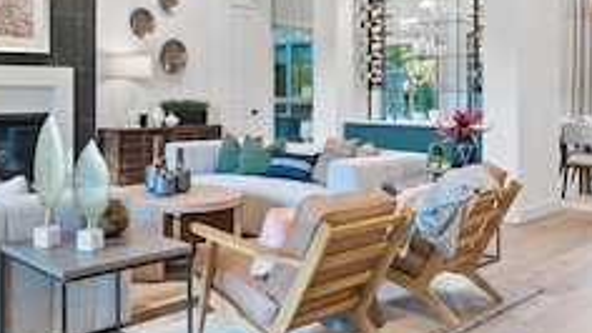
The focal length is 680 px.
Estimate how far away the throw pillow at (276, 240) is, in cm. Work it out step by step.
Endpoints: (284, 206), (258, 278)
Real span ≈ 31.9 cm
Apparent span = √((284 − 258)² + (278 − 206)²) = 77 px
Distance = focal length × real span ÷ apparent span = 680 × 31.9 ÷ 77 = 281.7 cm
